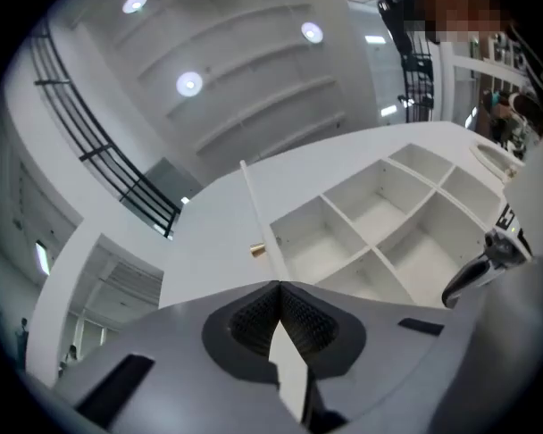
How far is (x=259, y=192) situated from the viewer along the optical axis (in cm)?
128.9

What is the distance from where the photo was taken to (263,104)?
3.338m

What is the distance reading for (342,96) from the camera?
11.377 ft

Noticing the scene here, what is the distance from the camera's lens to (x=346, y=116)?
396.4cm

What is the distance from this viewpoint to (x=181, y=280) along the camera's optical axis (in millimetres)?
1010

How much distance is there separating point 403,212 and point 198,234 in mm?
1685

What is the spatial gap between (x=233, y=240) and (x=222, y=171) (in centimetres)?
398.5

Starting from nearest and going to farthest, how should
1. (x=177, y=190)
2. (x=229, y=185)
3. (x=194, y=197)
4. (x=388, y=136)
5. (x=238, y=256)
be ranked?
(x=238, y=256) < (x=388, y=136) < (x=229, y=185) < (x=194, y=197) < (x=177, y=190)

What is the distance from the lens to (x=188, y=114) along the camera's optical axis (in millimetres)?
2927

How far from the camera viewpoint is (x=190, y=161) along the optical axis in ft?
10.381

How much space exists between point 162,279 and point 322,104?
6.022 m

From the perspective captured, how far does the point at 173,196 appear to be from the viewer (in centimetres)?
325.0

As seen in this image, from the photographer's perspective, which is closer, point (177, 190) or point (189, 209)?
point (189, 209)

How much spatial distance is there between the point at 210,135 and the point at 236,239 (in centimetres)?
394.0

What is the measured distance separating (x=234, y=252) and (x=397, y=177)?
1089 mm

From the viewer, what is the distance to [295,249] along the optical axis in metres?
0.727

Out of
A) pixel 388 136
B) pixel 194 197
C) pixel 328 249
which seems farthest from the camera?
pixel 194 197

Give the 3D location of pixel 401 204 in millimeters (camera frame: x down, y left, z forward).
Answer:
(-64, -700, 550)

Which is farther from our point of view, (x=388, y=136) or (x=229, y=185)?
(x=229, y=185)

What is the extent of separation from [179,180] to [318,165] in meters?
3.428

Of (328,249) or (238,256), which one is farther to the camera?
(238,256)

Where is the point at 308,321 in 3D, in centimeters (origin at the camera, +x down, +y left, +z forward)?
(6.6, -2.3, 7.0)

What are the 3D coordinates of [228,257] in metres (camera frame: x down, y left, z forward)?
(0.294, 0.314, 0.933)
